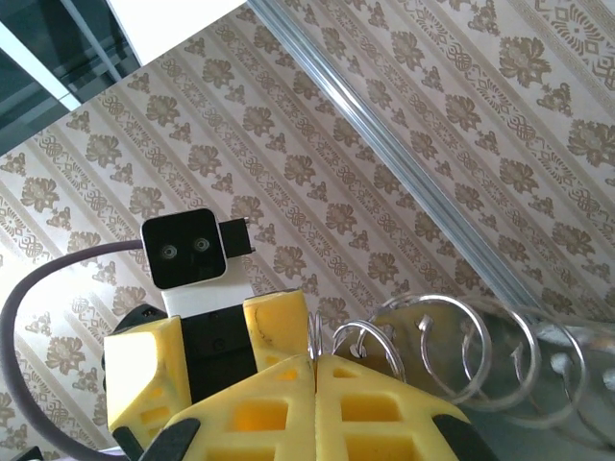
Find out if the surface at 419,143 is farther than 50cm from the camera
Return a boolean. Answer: True
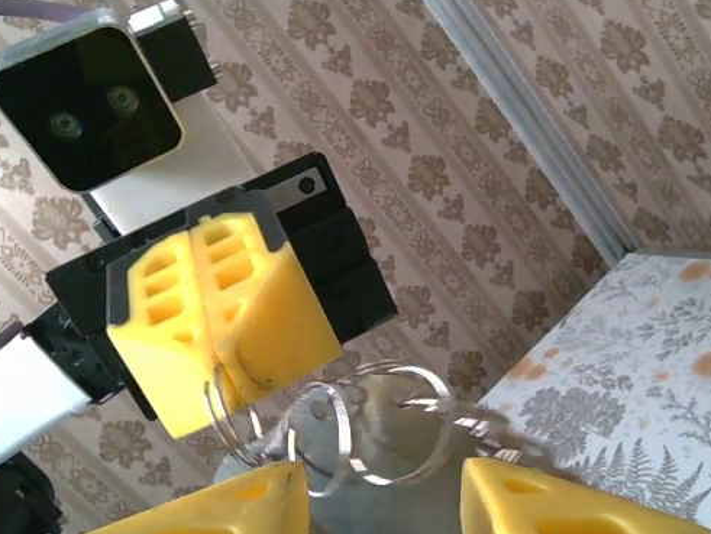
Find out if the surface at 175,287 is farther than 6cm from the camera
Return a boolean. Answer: True
